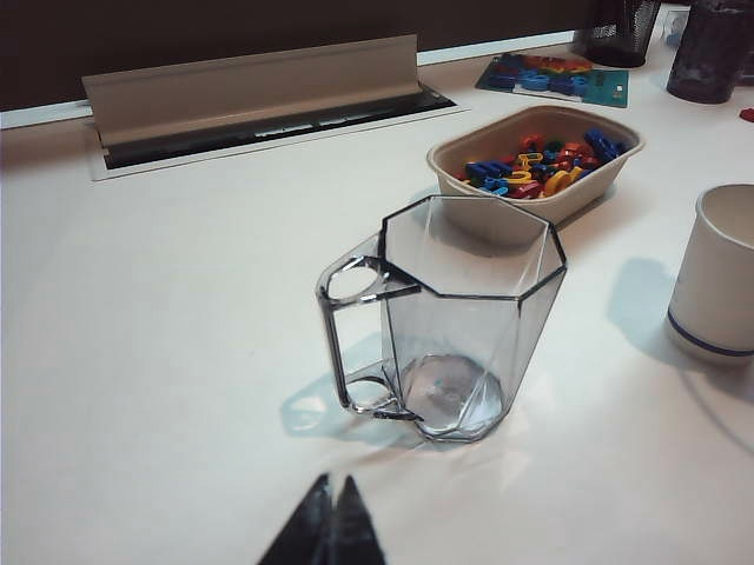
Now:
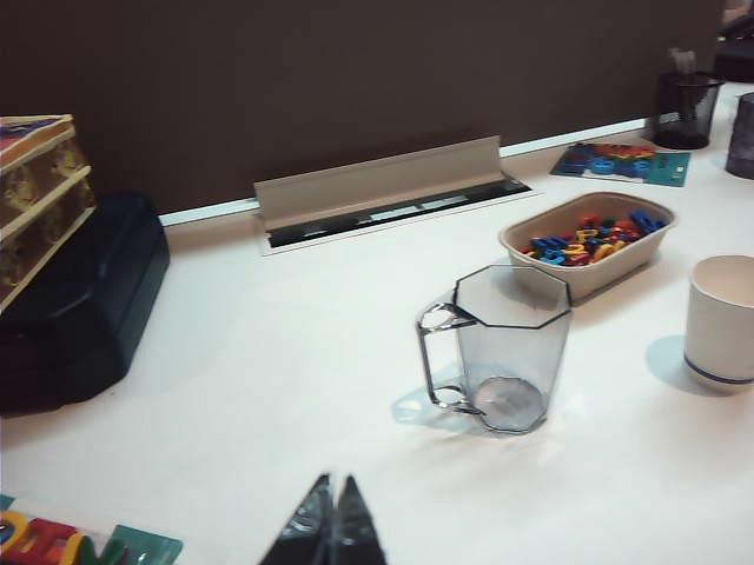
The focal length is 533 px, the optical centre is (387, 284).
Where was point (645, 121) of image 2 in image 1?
[574, 35]
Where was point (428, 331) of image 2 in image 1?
[339, 304]
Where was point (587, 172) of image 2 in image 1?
[518, 87]
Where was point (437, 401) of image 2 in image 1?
[351, 405]
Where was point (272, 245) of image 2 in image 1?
[110, 166]
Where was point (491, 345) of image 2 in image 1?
[442, 325]
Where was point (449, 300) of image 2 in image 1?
[372, 252]
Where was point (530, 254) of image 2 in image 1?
[468, 183]
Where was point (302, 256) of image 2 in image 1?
[152, 181]
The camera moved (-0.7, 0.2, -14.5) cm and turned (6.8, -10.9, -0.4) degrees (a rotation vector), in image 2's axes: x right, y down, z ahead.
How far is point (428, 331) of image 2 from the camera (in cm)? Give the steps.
Same point in image 1: (339, 304)
Lens distortion: small
Without the rotation = (339, 304) rotated by (-6.8, 10.9, 0.4) degrees = (440, 368)
Disparity in y = 368 - 331 = 37 px
Pixels from centre = 368 - 284 = 84 px
Depth = (focal length × move down - pixels from centre × move ahead) / disparity = (533 × 0.2 - 84 × (-14.5)) / 37 = (106.6 - (-1218)) / 37 = 1324.6 / 37 = 35.8 cm
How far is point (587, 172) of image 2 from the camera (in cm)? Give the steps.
Same point in image 1: (518, 87)
Lens distortion: small
Without the rotation = (518, 87) rotated by (-6.8, 10.9, 0.4) degrees = (626, 147)
Disparity in x = 626 - 587 = 39 px
Pixels from centre = 626 - 387 = 239 px
Depth = (focal length × move right - pixels from centre × move ahead) / disparity = (533 × (-0.7) - 239 × (-14.5)) / 39 = (-373.1 - (-3465.5)) / 39 = 3092.4 / 39 = 79.3 cm
